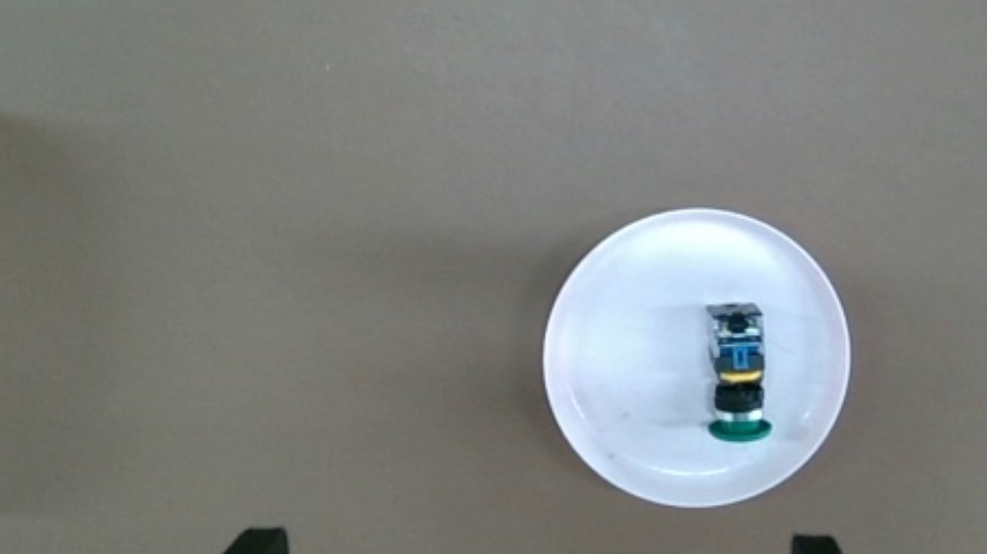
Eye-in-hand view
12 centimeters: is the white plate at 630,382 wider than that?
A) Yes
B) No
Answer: A
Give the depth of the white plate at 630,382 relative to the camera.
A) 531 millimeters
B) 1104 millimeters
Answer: A
